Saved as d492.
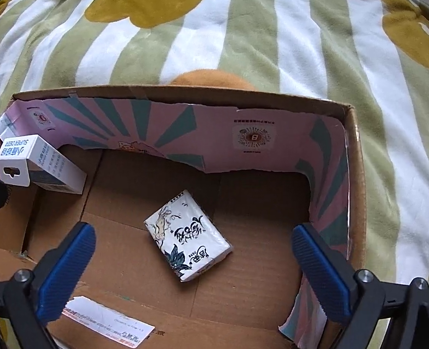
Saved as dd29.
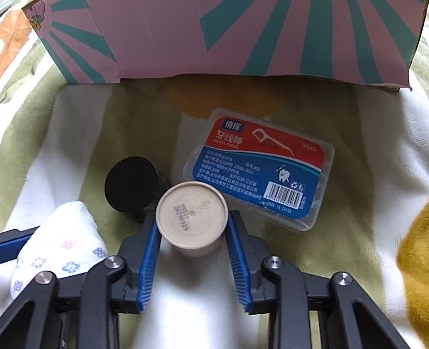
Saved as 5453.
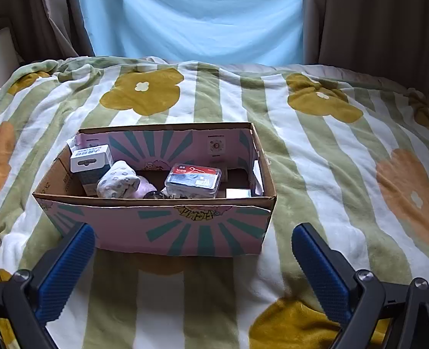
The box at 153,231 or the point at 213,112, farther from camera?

The point at 213,112.

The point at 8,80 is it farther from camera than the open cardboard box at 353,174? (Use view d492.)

Yes.

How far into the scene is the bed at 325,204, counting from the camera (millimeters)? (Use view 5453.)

Around 334 mm.

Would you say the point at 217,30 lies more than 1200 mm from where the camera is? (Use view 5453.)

No.

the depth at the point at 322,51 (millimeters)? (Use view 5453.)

Around 805 mm.

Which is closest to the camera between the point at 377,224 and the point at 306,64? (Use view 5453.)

The point at 377,224.

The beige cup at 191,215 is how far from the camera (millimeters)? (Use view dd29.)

Around 103 mm.

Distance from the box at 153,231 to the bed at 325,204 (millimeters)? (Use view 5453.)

Around 254 mm.

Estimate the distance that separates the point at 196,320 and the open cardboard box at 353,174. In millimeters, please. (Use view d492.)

Around 151 mm.

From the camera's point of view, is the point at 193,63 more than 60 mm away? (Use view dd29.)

Yes.

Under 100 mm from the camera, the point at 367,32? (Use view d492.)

No.

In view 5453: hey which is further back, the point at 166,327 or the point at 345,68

The point at 345,68.

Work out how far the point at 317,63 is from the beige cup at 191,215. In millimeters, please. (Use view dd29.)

Around 110 mm.

